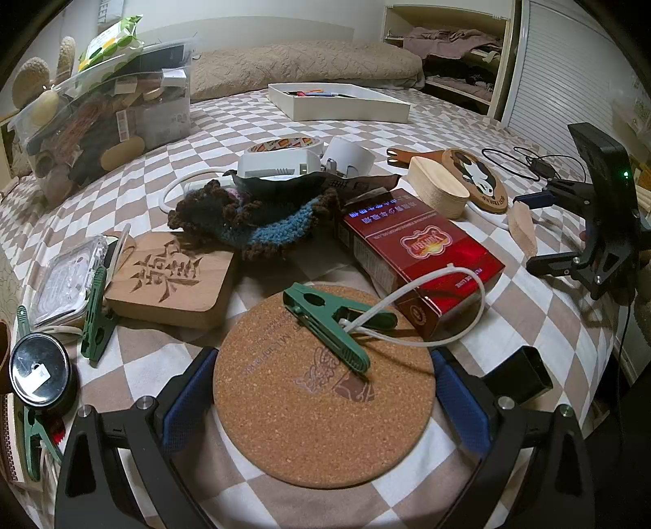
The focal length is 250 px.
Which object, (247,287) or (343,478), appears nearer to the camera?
(343,478)

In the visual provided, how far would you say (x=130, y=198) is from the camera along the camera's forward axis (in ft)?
0.665

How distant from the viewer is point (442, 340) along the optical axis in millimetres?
105

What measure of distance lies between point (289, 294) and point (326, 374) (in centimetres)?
3.9

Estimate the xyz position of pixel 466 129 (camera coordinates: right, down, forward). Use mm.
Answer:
(417, -433, 540)

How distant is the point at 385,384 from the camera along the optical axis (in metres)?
0.090

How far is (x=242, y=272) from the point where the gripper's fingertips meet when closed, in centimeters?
6.1

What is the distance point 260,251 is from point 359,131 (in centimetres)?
36.4

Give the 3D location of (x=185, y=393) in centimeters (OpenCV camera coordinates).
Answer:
(-4.9, 4.1, 7.3)

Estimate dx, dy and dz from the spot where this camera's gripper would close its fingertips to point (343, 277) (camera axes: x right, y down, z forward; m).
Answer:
(0.012, -0.035, 0.012)

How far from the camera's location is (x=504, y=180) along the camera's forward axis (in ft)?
0.977

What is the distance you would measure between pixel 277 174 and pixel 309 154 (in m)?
0.026

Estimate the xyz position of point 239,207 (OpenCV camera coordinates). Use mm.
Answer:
(-41, -36, 116)

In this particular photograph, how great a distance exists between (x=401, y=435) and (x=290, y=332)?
0.063m

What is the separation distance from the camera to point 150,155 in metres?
0.295

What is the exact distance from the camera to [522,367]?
76 mm

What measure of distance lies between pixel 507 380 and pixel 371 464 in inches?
2.70

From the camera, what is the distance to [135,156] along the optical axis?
12.10 inches

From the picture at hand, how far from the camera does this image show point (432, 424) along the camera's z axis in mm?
85

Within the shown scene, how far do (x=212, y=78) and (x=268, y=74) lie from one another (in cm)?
20.5

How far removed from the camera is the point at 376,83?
87.2cm

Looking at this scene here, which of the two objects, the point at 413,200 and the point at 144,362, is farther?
the point at 413,200

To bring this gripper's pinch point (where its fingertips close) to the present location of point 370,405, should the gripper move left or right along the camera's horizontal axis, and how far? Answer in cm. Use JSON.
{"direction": "right", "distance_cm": 1.8}

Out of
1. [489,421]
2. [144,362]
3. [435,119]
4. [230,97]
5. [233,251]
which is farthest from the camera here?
[230,97]

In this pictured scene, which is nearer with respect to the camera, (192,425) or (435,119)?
(192,425)

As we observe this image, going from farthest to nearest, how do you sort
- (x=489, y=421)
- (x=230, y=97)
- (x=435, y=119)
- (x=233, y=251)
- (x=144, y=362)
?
1. (x=230, y=97)
2. (x=435, y=119)
3. (x=233, y=251)
4. (x=144, y=362)
5. (x=489, y=421)

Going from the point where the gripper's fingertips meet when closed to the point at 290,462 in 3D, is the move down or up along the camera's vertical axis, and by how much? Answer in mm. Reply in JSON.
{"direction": "down", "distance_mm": 28}
